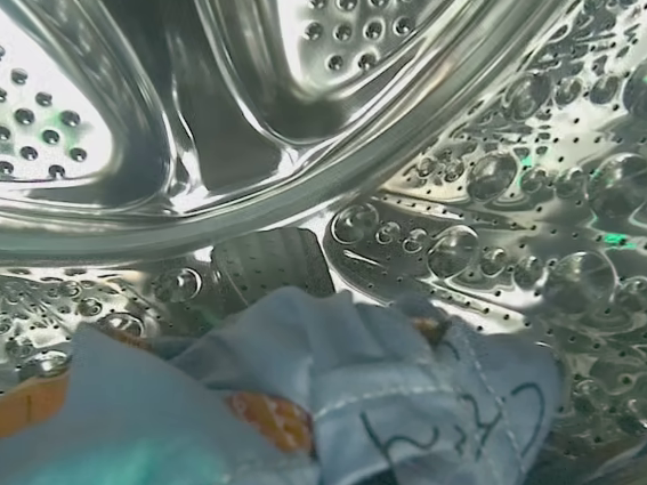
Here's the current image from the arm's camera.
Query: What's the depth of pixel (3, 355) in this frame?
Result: about 26.6cm
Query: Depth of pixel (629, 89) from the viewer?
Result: about 23.7cm
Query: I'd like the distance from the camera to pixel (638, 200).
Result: about 22.3cm
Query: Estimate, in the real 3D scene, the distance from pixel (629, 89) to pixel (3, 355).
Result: about 30.4cm
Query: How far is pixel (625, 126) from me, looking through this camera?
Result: about 23.4cm
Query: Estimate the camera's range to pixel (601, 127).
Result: about 24.2cm
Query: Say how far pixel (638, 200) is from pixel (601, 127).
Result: about 3.7cm
